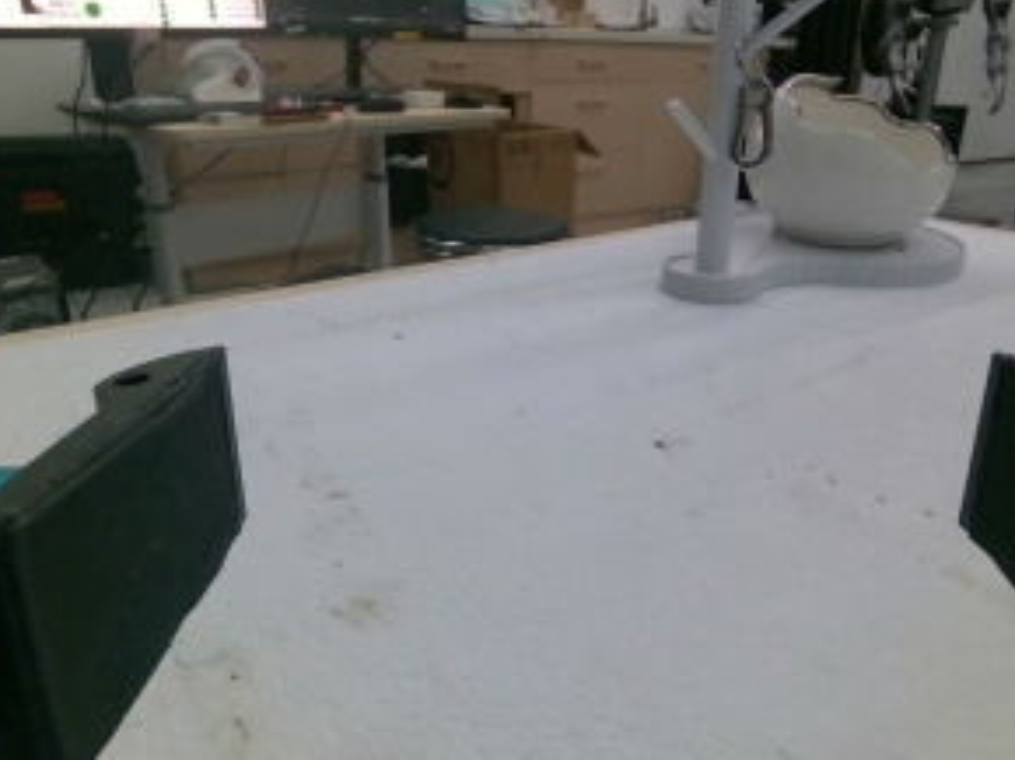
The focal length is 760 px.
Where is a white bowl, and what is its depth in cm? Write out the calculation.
Pixel: (852, 180)
Edge pixels: (776, 145), (940, 205)
Span in the image = √((940 - 776)² + (205 - 145)²) = 175 px
Actual span ≈ 11.1 cm
Depth = focal length · actual span / span in the image = 760 · 11.1 / 175 = 48.2 cm
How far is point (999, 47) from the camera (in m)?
4.19
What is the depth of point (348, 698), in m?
0.17
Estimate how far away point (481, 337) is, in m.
0.38
